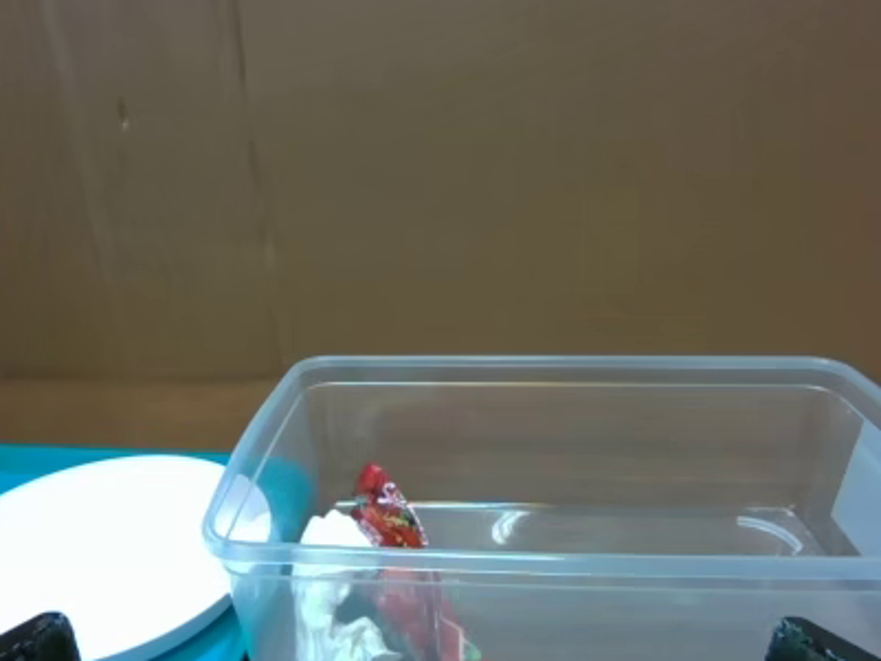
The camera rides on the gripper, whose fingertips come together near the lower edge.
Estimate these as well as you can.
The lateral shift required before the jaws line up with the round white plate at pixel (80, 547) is 0.20 meters to the left.
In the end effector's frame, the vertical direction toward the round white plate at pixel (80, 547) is down.
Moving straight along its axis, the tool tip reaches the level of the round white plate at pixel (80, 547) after 0.26 meters.
